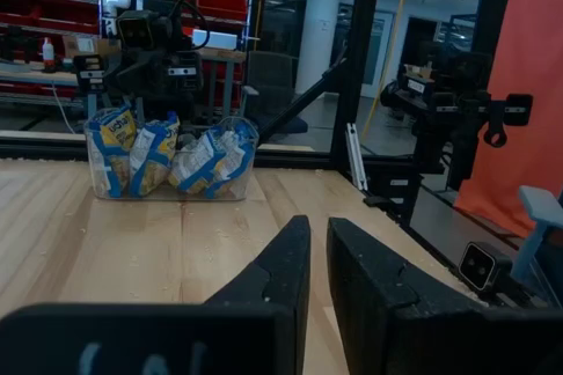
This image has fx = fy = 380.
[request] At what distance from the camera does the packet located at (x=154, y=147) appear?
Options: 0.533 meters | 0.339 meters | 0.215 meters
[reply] 0.533 meters
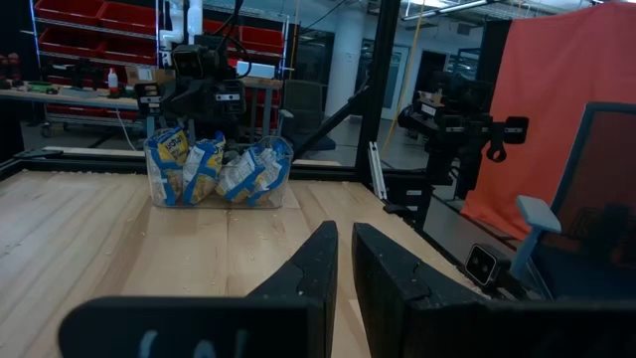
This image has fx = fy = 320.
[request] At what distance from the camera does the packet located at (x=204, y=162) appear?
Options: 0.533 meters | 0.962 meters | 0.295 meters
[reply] 0.533 meters
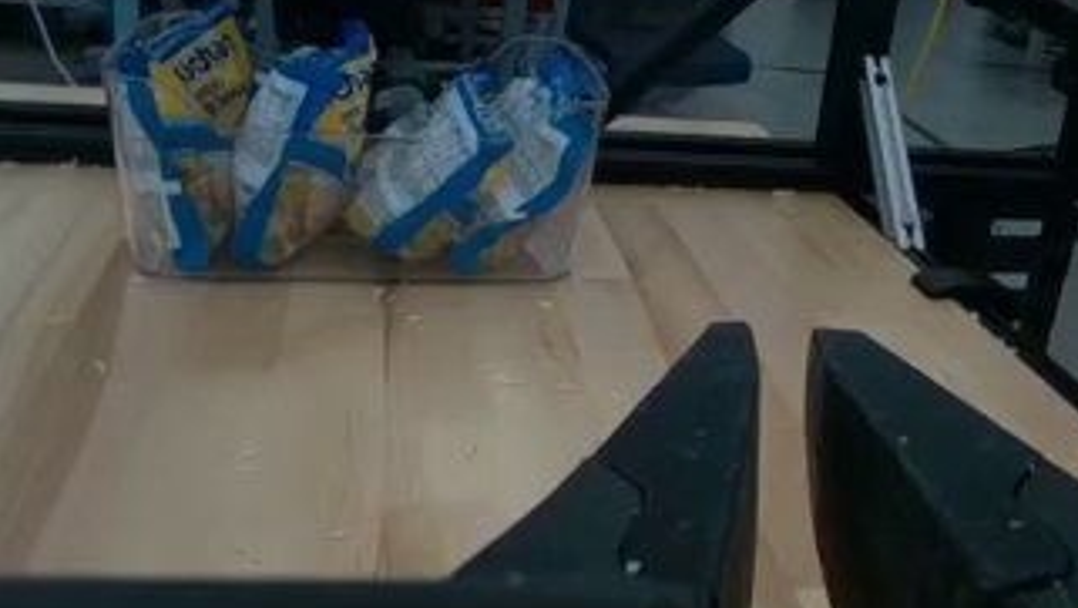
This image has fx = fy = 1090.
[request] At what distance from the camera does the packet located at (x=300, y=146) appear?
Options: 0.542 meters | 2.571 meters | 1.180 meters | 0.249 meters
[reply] 0.542 meters
